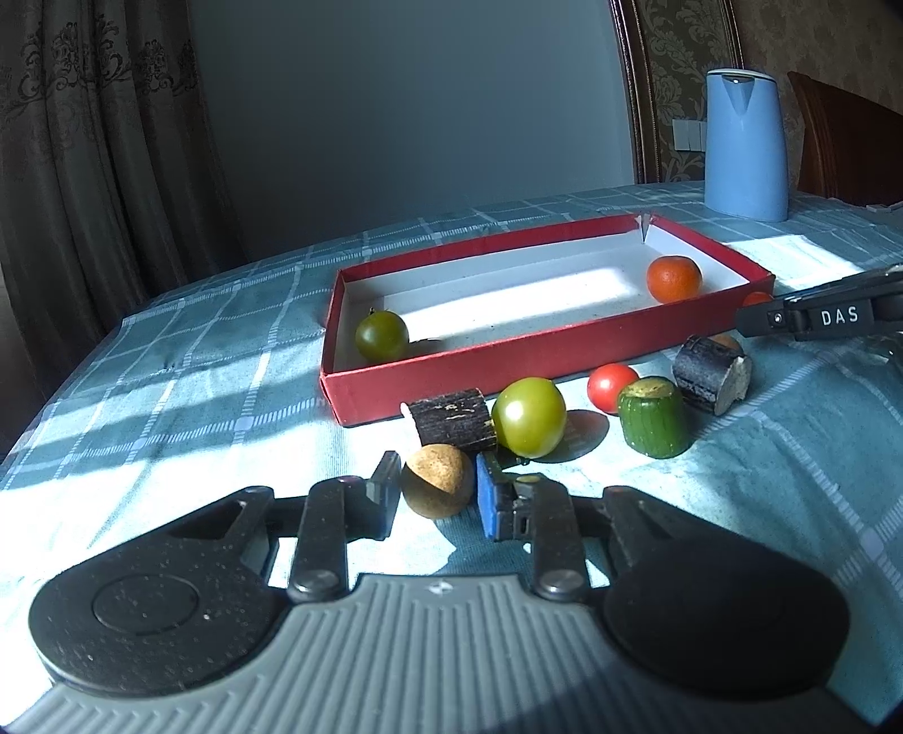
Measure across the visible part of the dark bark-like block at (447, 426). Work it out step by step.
Actual size ≈ 3.1 cm
Edge pixels: (418, 433), (490, 417)
Apparent size = √((490 − 418)² + (433 − 417)²) = 74 px
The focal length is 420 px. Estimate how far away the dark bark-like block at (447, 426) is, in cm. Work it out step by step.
Depth = focal length × actual size / apparent size = 420 × 3.1 / 74 = 17.6 cm
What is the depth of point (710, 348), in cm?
18.1
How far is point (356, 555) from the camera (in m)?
0.153
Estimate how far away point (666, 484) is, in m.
0.149
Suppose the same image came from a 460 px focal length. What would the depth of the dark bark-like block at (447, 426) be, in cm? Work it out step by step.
Depth = focal length × actual size / apparent size = 460 × 3.1 / 74 = 19.3 cm
